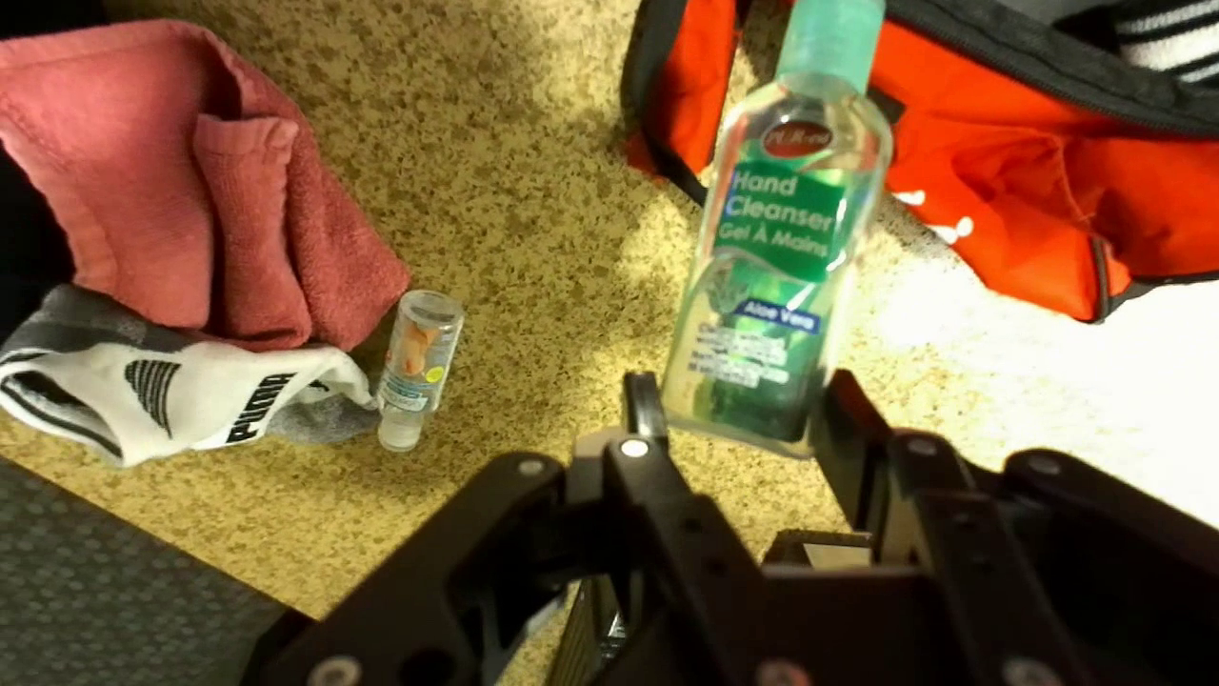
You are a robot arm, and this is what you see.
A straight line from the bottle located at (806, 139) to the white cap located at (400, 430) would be 31.7 centimetres long.
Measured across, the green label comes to 2.5 centimetres.
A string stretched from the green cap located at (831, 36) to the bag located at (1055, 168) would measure 19.1 centimetres.
